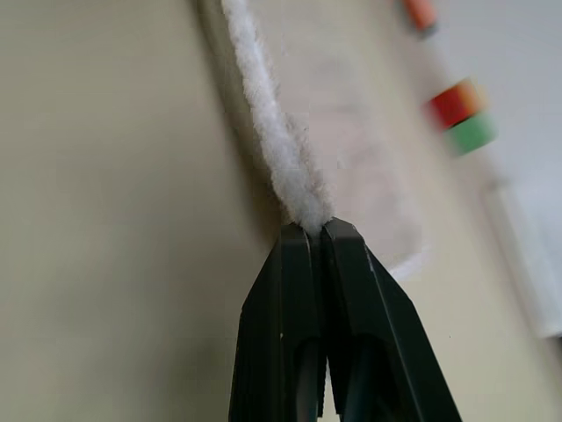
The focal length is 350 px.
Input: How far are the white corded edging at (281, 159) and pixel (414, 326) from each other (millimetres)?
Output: 53mm
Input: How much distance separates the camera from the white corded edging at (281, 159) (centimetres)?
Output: 9.4cm
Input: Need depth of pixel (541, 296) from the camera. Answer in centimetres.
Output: 41.9cm
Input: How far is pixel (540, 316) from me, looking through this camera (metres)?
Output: 0.409m
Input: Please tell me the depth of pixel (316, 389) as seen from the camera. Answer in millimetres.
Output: 62mm
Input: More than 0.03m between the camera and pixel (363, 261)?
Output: yes
